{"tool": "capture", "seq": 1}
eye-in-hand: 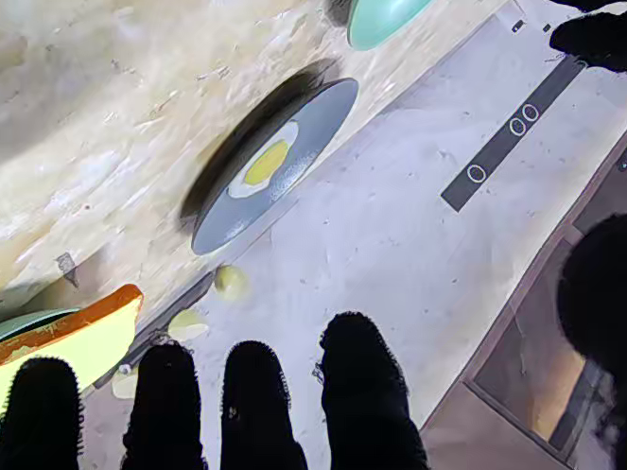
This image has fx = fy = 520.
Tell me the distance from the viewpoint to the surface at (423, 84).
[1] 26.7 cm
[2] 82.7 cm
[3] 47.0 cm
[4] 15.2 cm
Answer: [2] 82.7 cm
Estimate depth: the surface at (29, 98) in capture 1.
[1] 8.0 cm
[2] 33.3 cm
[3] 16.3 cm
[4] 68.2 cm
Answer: [3] 16.3 cm
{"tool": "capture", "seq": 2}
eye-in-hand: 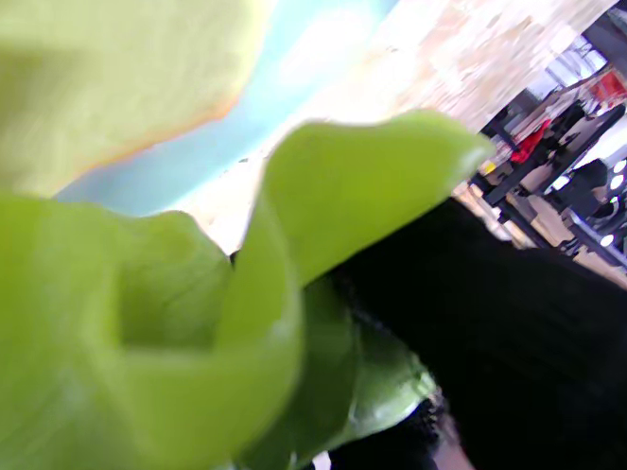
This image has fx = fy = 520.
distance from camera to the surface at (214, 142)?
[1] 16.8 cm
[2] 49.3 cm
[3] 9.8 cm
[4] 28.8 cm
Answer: [1] 16.8 cm
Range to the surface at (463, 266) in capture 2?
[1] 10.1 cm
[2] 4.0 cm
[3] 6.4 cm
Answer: [3] 6.4 cm
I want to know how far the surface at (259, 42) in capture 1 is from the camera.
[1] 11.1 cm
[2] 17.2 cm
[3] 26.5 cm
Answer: [3] 26.5 cm
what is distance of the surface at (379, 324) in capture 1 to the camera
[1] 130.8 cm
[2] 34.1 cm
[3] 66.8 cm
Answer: [3] 66.8 cm
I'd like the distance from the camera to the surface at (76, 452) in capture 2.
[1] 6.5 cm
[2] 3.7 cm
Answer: [1] 6.5 cm
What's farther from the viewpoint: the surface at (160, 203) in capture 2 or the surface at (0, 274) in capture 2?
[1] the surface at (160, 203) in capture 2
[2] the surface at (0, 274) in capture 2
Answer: [1] the surface at (160, 203) in capture 2
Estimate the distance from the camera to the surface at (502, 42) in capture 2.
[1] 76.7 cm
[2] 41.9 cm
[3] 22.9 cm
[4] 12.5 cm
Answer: [2] 41.9 cm
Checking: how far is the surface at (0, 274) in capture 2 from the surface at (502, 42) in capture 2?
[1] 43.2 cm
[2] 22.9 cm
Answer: [1] 43.2 cm
